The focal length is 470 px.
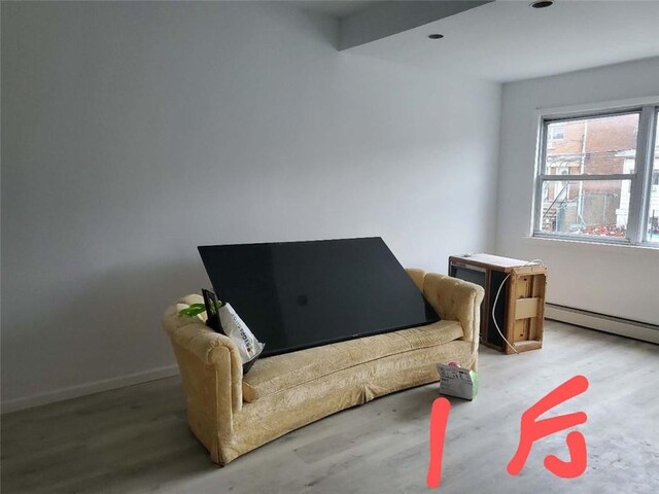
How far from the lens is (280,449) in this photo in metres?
2.29

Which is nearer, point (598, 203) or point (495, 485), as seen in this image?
point (495, 485)

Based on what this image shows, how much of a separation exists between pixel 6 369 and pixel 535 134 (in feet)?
15.2

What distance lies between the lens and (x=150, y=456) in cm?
222

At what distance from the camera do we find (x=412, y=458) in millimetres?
2213

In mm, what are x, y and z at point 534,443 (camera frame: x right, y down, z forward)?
(1027, 981, 2371)

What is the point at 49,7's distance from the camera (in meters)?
2.52

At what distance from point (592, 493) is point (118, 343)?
2619mm

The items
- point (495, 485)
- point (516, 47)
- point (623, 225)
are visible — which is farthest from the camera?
point (623, 225)

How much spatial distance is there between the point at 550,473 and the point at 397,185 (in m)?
2.57

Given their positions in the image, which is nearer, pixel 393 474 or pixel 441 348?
pixel 393 474

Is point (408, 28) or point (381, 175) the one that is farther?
point (381, 175)

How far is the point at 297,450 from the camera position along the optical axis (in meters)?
2.28

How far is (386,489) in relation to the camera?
1995 millimetres

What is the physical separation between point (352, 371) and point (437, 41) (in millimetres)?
2325

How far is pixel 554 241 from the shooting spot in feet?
14.8

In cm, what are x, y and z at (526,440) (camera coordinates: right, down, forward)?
(99, 97, 238)

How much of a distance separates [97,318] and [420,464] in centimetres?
201

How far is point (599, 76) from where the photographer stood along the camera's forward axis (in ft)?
13.5

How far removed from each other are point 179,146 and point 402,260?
2.17m

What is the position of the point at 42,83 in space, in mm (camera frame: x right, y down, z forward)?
(-1540, -877, 2547)

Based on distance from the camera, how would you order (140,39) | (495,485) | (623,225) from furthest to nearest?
1. (623,225)
2. (140,39)
3. (495,485)

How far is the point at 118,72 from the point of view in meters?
2.76
